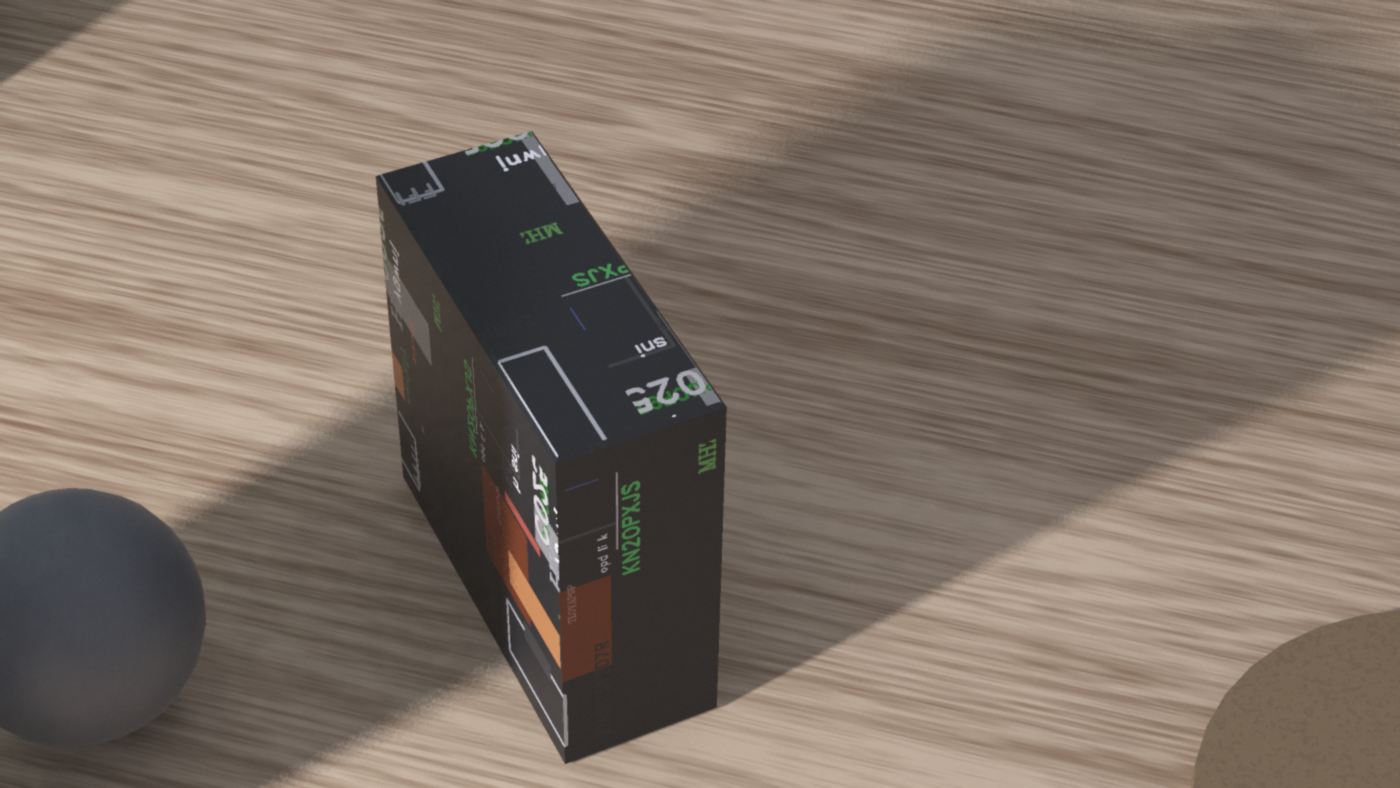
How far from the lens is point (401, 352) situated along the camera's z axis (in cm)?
45.2

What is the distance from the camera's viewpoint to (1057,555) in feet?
1.54

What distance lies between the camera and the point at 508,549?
0.42 m

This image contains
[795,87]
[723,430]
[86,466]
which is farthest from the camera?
[795,87]

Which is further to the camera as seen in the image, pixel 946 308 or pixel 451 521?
pixel 946 308

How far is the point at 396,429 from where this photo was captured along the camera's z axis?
49.1cm

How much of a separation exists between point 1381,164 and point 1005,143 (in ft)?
0.26

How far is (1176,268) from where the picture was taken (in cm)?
52.8

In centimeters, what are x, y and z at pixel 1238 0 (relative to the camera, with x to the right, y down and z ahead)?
(12.4, -9.1, 59.5)

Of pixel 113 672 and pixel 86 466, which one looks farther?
pixel 86 466

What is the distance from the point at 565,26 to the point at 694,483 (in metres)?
0.21

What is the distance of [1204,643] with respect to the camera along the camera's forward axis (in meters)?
0.46

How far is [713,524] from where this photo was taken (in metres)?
0.41

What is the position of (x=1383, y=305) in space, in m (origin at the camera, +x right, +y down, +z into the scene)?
(0.138, -0.018, 0.521)

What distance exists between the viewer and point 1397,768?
1.417 ft

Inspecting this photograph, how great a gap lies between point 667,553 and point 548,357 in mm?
37

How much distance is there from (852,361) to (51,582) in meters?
0.17
